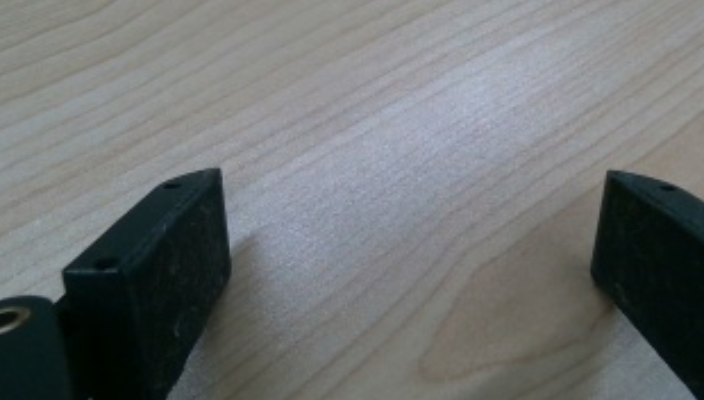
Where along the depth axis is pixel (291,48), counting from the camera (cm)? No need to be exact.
13 cm
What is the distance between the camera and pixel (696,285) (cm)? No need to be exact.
7 cm
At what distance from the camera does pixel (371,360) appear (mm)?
98 mm
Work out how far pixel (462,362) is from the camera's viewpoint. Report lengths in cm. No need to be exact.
10 cm
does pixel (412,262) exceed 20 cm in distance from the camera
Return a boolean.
false
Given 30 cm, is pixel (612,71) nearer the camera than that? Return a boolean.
true
